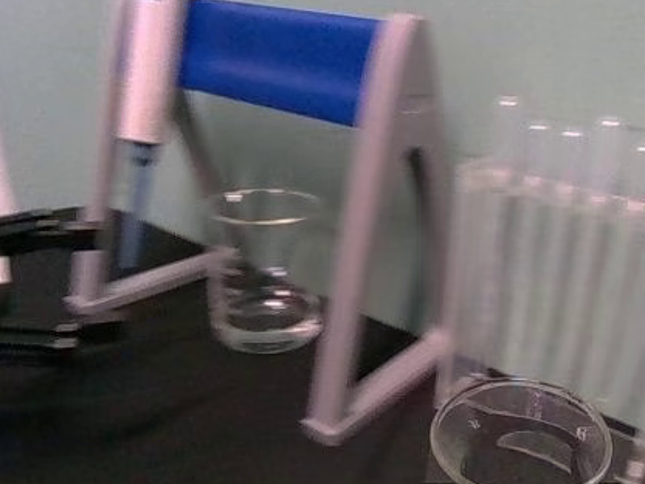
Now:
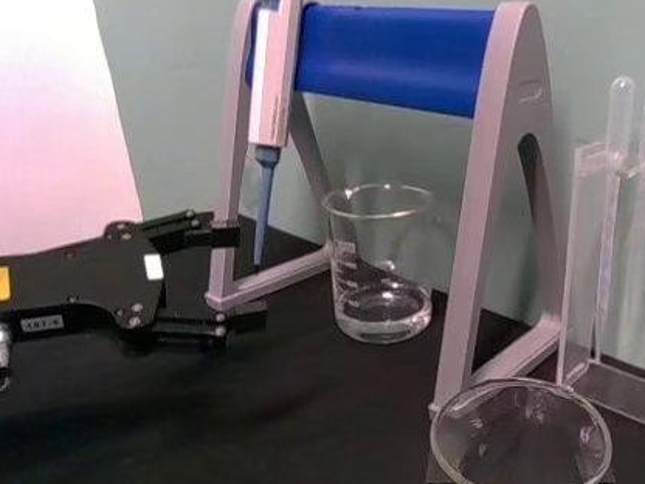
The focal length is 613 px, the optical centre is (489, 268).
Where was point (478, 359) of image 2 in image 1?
[363, 370]
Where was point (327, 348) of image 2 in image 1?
[202, 358]
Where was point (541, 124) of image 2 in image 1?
[430, 138]
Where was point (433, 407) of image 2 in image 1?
[307, 421]
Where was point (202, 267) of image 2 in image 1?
[62, 270]
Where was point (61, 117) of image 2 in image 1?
out of view
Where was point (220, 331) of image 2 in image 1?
[70, 342]
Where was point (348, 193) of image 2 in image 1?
[231, 196]
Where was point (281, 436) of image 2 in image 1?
[139, 453]
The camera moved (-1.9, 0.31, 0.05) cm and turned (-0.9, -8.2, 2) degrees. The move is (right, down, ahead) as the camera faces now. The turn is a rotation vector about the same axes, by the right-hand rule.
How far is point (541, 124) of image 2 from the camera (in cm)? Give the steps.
In image 1: (430, 138)
Lens distortion: small
With the camera's turn undone = (430, 138) rotated by (0.9, 8.2, -2) degrees = (513, 129)
Disparity in x = 513 − 541 = -28 px
Pixels from centre = 513 − 489 = 24 px
Depth = (focal length × move right − pixels from centre × move ahead) / disparity = (613 × (-1.9) − 24 × 0.05) / (-28) = (-1164.7 − 1.2) / (-28) = -1165.9 / (-28) = 41.6 cm
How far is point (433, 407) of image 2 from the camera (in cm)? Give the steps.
In image 1: (307, 421)
Lens distortion: small
With the camera's turn undone = (307, 421) rotated by (0.9, 8.2, -2) degrees = (405, 411)
Disparity in x = 405 − 433 = -28 px
Pixels from centre = 405 − 489 = -84 px
Depth = (focal length × move right − pixels from centre × move ahead) / disparity = (613 × (-1.9) − (-84) × 0.05) / (-28) = (-1164.7 − (-4.2)) / (-28) = -1160.5 / (-28) = 41.4 cm
